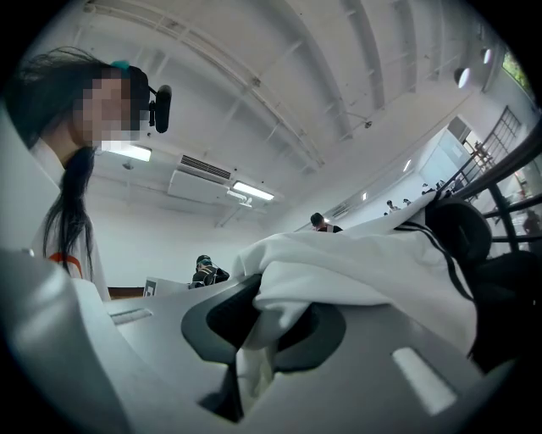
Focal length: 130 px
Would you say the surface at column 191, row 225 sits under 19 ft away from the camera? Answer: Yes.
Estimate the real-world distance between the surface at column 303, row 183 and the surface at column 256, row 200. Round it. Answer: 5 ft.
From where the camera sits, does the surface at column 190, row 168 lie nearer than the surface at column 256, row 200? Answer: Yes.
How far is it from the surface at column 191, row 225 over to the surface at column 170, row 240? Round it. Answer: 2 ft.
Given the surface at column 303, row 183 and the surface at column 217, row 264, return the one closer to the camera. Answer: The surface at column 217, row 264.
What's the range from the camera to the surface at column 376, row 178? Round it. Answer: 9 ft.
